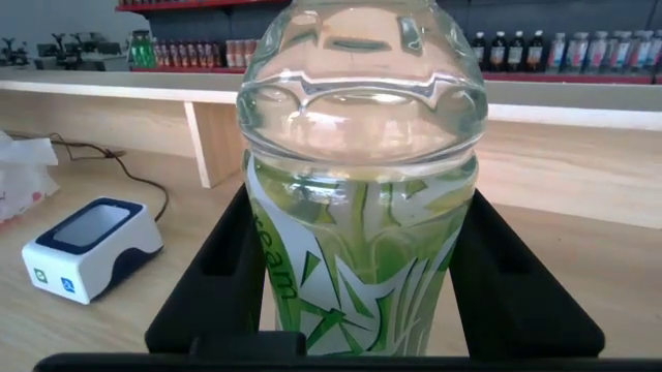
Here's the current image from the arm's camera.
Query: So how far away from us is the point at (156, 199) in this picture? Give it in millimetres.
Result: approximately 547 mm
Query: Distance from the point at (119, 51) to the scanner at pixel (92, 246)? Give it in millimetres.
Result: approximately 4408 mm
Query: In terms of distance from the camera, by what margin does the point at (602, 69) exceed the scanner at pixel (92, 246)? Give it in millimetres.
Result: approximately 1049 mm
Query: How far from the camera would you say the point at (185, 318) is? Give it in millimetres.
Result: approximately 69 mm
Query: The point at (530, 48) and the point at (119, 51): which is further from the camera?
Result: the point at (119, 51)
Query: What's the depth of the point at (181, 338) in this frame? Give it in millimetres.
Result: approximately 65 mm
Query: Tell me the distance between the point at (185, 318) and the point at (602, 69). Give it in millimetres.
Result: approximately 1853 mm
